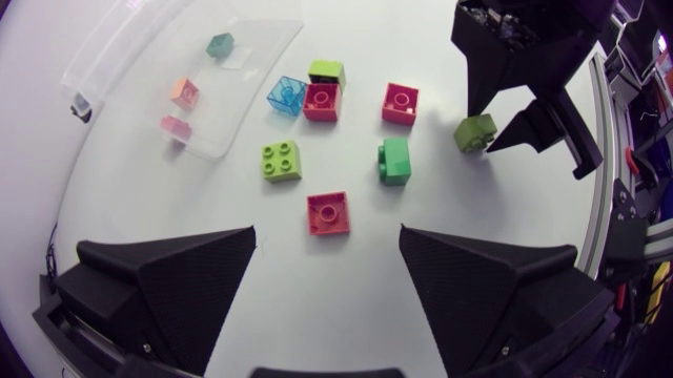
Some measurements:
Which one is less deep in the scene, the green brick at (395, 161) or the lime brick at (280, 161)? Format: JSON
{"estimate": "green brick"}
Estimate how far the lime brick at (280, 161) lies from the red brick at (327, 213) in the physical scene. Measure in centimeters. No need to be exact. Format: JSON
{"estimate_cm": 6}
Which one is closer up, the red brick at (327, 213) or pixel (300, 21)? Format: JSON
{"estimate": "red brick at (327, 213)"}
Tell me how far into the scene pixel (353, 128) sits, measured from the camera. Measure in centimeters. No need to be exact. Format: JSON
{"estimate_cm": 23}
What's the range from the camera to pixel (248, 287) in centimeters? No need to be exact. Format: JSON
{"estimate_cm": 20}
